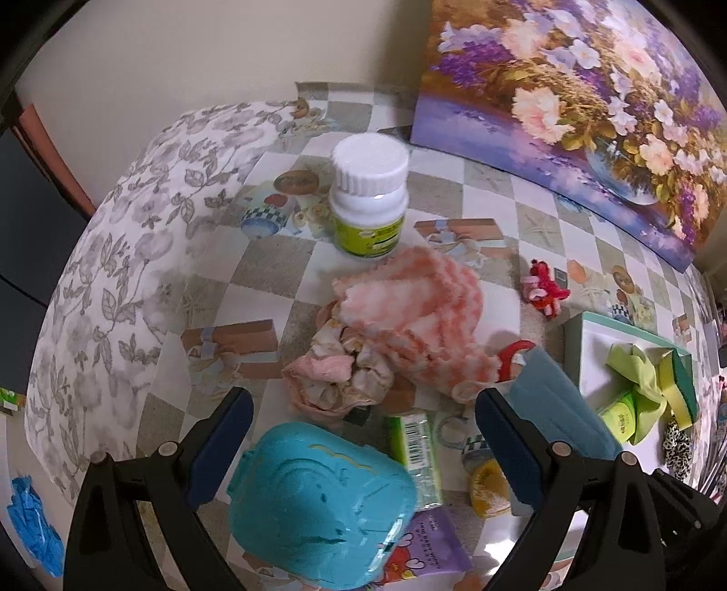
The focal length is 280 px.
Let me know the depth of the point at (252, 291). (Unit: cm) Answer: 23.3 cm.
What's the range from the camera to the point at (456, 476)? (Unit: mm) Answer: 181 mm.
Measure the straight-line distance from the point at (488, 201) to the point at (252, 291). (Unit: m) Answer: 0.266 m.
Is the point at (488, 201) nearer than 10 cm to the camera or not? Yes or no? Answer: No.
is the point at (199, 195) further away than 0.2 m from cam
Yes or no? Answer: Yes.
